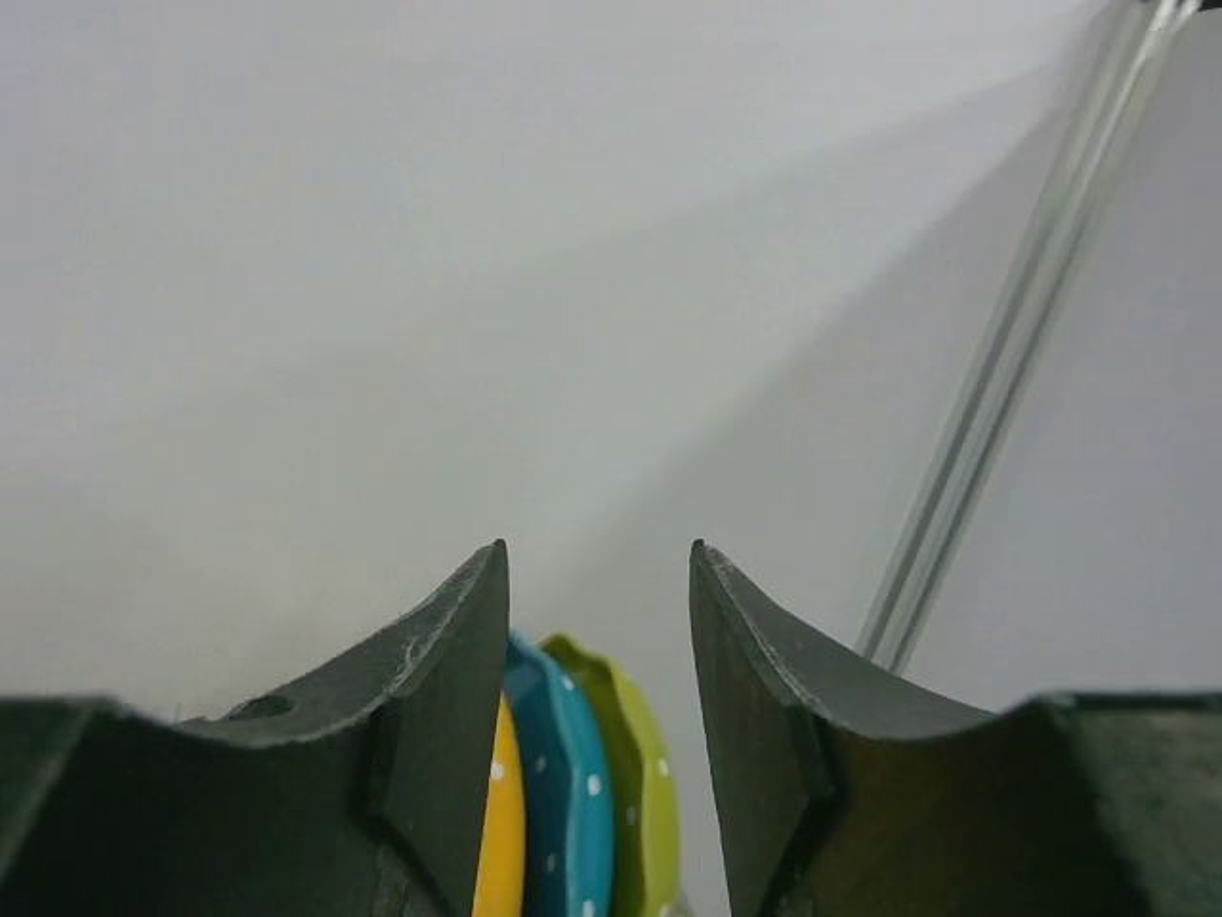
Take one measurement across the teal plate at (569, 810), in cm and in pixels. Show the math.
True span ≈ 3.4 cm
Edge pixels: (524, 778), (608, 771)
Span in pixels = √((608 - 524)² + (778 - 771)²) = 84 px
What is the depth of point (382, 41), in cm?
33.0
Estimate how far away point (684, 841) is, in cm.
59.1
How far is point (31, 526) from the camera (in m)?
0.341
